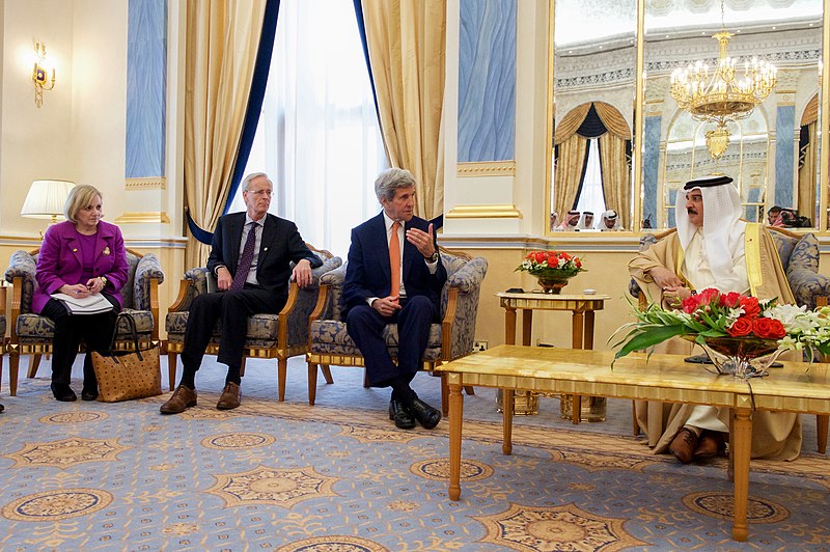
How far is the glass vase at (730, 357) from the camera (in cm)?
215.4
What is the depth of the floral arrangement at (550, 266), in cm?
385.9
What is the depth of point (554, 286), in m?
3.918
